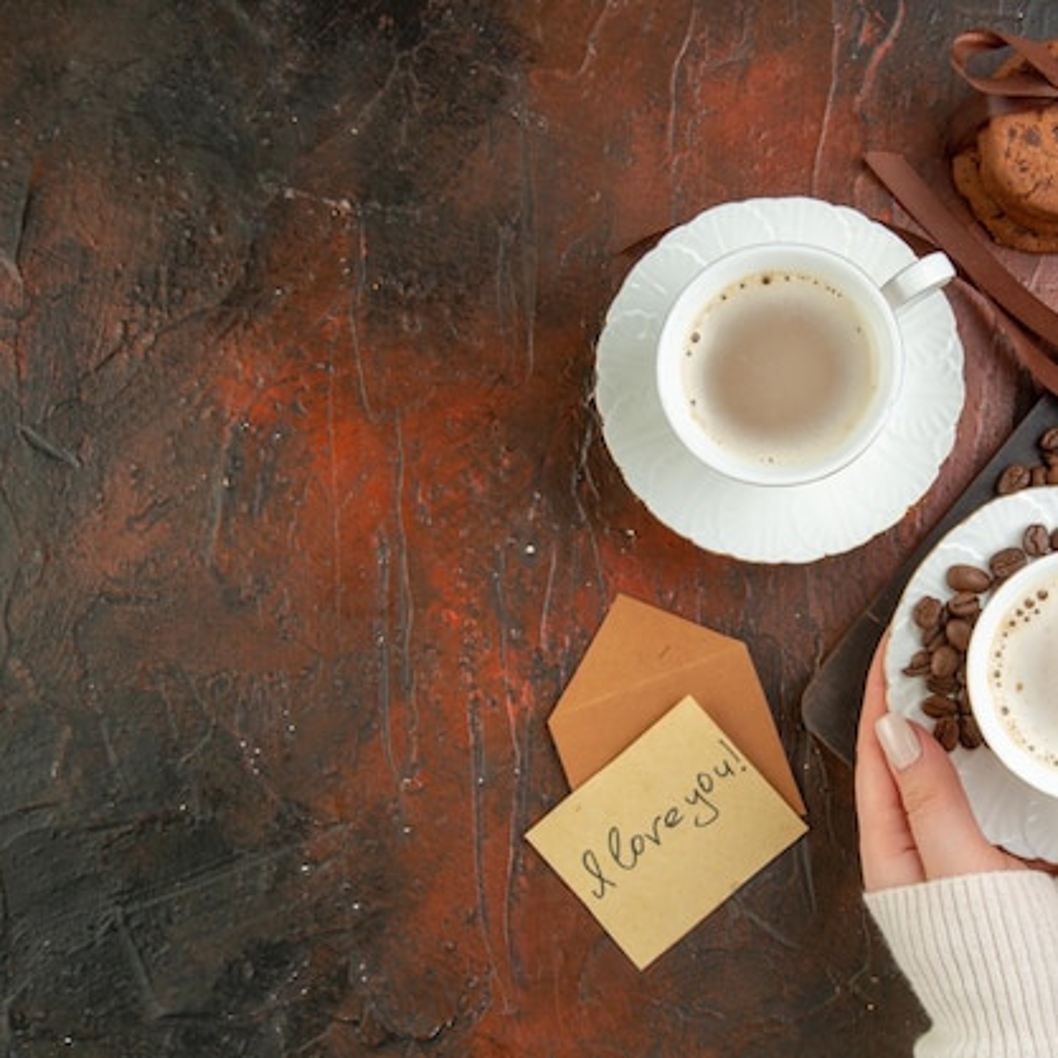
- Work out how far the yellow sticky note is from the camera's viewpoint. Report lengths in mm.
- 745 millimetres
- What distance separates the spot at pixel [452, 227] from the camera? Report lengths in mm.
- 752 millimetres
- How far is the cup of coffee near [787, 359] from me, looking through this camera? Report lengths in mm.
- 703 millimetres
- Work out how far the spot at pixel [663, 21] is from the camera's viewpoint. Report lengths in mm.
- 754 millimetres
- The spot at pixel [257, 143] is how far from the camera? Report lengths in mm.
- 748 millimetres
- The yellow sticky note near [666, 833] is how far from the cup of coffee near [787, 359]? Report lengths in mm.
- 193 millimetres
- What's the distance to the spot at pixel [424, 506] from the camera position? Report lengths in mm.
- 752 millimetres
- Let me check the distance from the spot at pixel [663, 21] to the spot at pixel [424, 506]. Report lengths in mm.
- 215 millimetres
